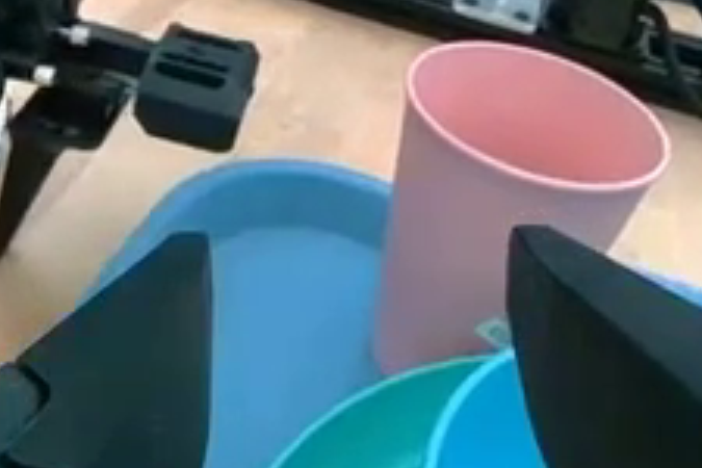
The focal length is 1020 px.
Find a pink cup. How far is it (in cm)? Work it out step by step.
Pixel: (494, 182)
Opposite edges: (394, 202), (620, 231)
Span in pixels = √((620 − 394)² + (231 − 202)²) = 228 px
True span ≈ 6.9 cm
Depth = focal length × true span / span in pixels = 1020 × 6.9 / 228 = 30.9 cm
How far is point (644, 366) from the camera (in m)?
0.08
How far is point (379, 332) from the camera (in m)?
0.35
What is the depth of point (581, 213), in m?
0.28
